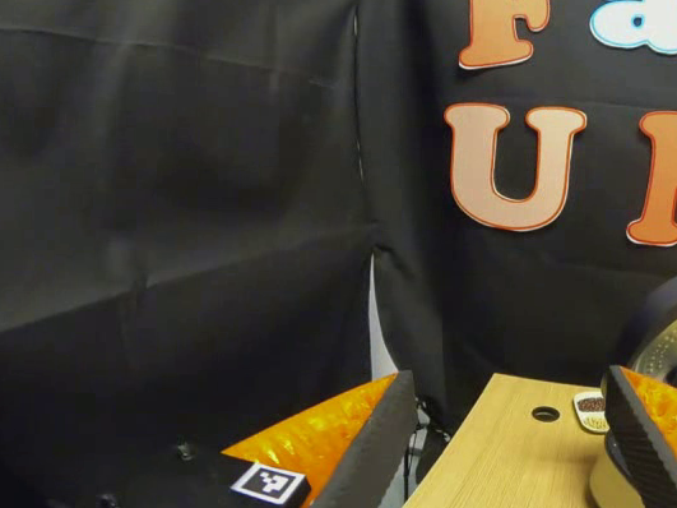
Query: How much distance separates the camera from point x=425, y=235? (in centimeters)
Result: Point x=425, y=235 sits about 102.9 centimeters away.
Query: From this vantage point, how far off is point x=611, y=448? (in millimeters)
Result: Depth: 373 millimeters.
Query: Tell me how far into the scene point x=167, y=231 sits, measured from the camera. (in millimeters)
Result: It's about 623 millimeters away.
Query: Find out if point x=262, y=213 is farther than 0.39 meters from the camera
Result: Yes.
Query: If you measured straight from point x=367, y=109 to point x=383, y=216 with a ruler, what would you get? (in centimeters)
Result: Approximately 31.4 centimeters.
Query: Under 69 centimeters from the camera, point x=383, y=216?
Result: No.
